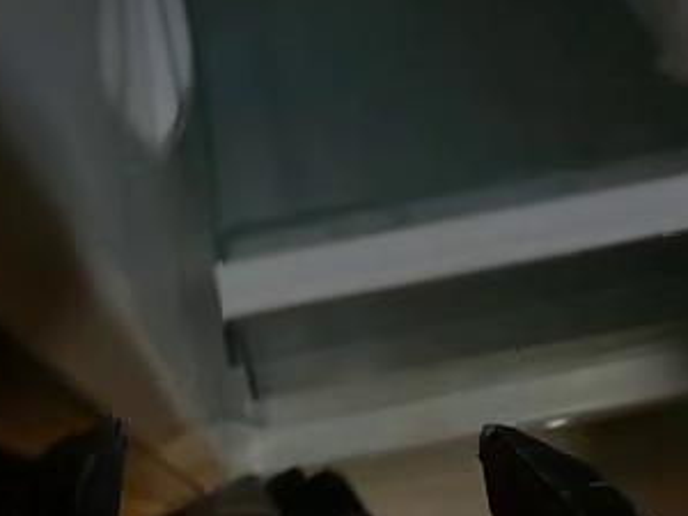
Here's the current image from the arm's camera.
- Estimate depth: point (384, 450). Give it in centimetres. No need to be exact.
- 43 centimetres
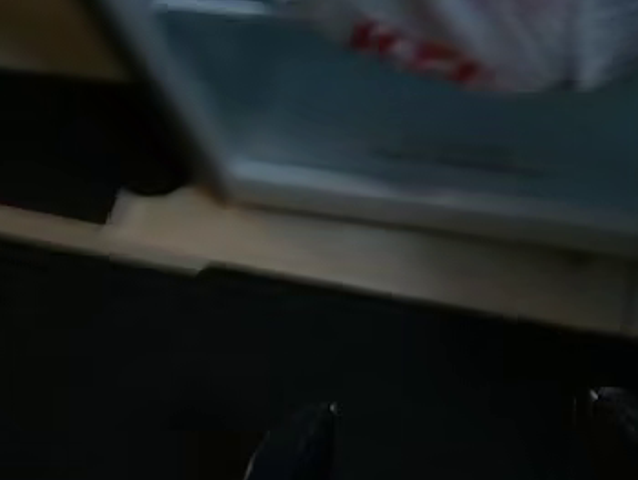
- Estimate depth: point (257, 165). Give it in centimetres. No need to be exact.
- 77 centimetres
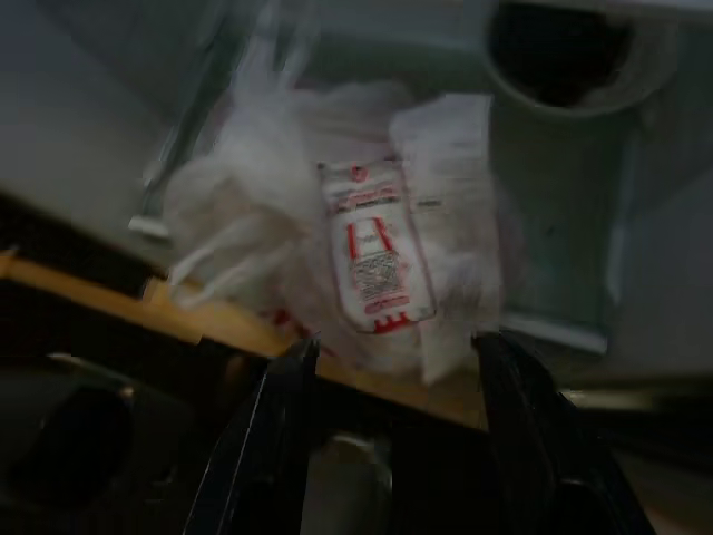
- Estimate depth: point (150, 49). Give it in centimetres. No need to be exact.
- 42 centimetres
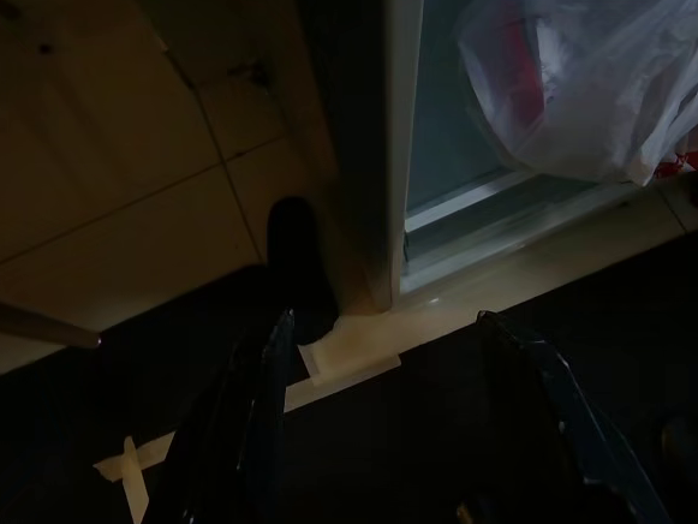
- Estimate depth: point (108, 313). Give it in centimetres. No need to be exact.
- 75 centimetres
